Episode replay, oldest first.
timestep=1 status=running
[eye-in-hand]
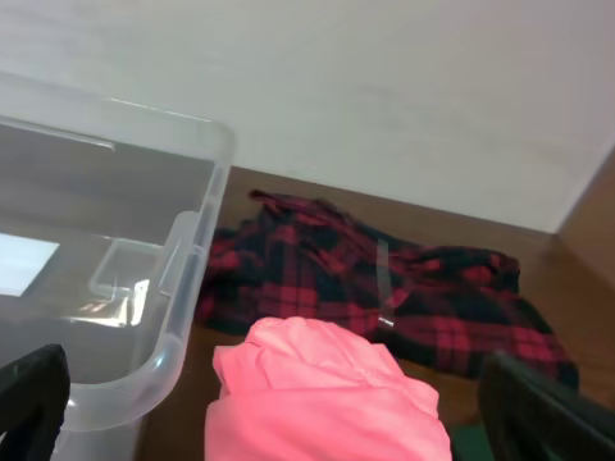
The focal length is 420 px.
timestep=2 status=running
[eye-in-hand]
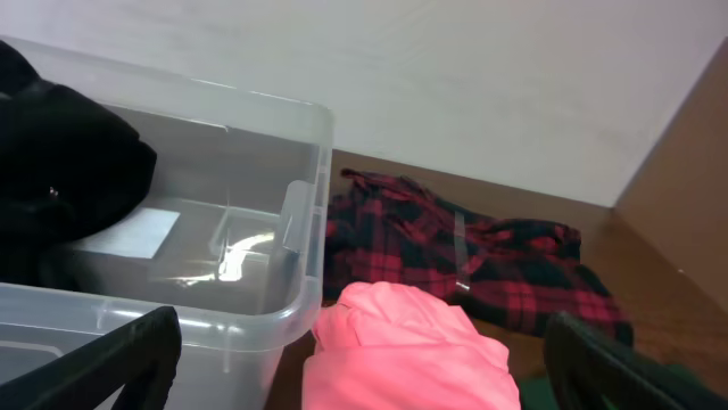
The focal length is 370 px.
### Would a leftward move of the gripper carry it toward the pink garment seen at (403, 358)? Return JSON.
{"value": false}

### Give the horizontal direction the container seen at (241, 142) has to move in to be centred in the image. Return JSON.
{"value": "right"}

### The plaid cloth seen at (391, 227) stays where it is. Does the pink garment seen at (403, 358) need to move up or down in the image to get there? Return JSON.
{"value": "up"}

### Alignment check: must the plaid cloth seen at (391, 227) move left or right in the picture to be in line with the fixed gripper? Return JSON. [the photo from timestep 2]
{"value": "left"}

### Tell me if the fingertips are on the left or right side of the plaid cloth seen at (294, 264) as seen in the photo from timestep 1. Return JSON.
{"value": "left"}

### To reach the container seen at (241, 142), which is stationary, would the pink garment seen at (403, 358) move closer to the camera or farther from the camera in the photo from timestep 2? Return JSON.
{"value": "farther"}

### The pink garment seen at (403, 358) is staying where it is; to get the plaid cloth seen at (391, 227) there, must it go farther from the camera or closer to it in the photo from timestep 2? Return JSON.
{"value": "closer"}

